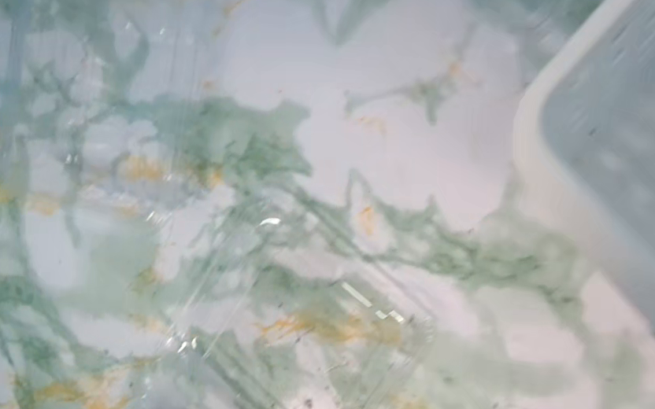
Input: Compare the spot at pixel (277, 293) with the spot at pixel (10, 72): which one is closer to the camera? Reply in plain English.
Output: Pretty sure it's the spot at pixel (277, 293).
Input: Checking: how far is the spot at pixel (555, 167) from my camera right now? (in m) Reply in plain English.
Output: That's 0.131 meters.
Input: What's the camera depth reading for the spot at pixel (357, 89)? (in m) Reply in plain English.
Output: Roughly 0.244 meters.
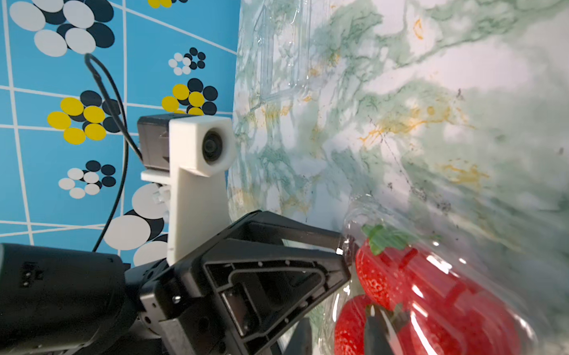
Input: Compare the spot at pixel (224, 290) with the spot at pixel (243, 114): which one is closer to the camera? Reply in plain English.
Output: Pretty sure it's the spot at pixel (224, 290).
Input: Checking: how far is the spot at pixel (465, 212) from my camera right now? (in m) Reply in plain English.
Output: That's 0.114 meters.
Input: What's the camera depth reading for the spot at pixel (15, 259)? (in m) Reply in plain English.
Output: Roughly 0.176 meters.
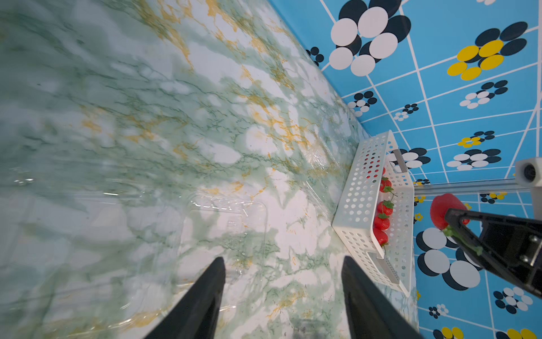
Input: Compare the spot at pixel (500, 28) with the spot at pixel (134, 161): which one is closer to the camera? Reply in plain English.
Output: Pretty sure it's the spot at pixel (134, 161).
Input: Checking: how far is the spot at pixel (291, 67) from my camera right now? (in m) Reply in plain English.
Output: That's 0.374 meters.
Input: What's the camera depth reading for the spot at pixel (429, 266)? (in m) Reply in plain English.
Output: Roughly 0.739 meters.
